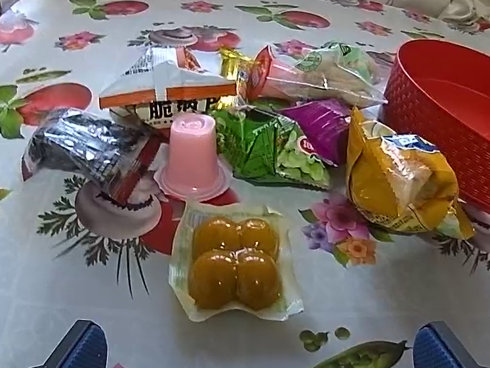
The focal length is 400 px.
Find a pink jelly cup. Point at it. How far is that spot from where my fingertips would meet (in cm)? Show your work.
Where the fingertips would meet: at (255, 320), depth ~ 13.1 cm
Pink jelly cup: at (195, 172), depth ~ 23.6 cm
Forward = object depth - fingertip depth = 23.6 - 13.1 = 10.5 cm
Right of the fingertips ~ -3.6 cm
Down from the fingertips ~ -6.0 cm
Distance = sqrt(forward**2 + right**2 + down**2) = sqrt(10.5**2 + (-3.6)**2 + (-6.0)**2) = 12.6 cm
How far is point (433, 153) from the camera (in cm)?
20.1
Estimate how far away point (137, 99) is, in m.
0.230
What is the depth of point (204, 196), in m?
0.244
